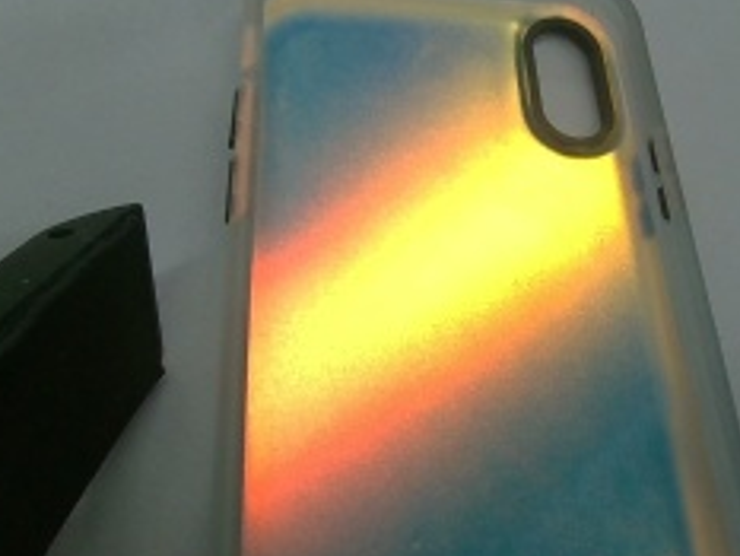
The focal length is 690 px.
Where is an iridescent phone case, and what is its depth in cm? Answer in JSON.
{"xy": [465, 316], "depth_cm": 11.1}
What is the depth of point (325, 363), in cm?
10.3
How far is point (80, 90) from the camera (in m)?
0.115
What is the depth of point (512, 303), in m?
0.114
